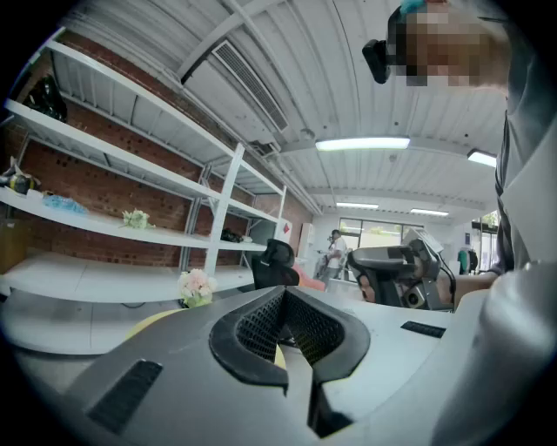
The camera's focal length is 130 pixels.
Estimate the camera's range to pixel (332, 165). Use centimetres. Round it.
=> 259 cm or so.
Estimate the camera's range to pixel (191, 154). Use centimetres. Round it.
=> 119 cm or so.
Estimate the camera's range to pixel (281, 229). Use centimetres. Round it.
=> 217 cm or so.
Estimate the camera's range to pixel (194, 186). Use centimetres. Round it.
=> 84 cm or so.
Estimate the camera's range to pixel (258, 130). Use centimetres. Round it.
=> 158 cm or so.
Estimate the camera's range to pixel (223, 122). Use centimetres. Round it.
=> 140 cm or so.
Give me the depth of pixel (333, 291). Use centimetres. Round it.
=> 130 cm, roughly.
how far pixel (333, 291) from pixel (194, 186)
Use centimetres. Round it.
=> About 165 cm, straight-line.
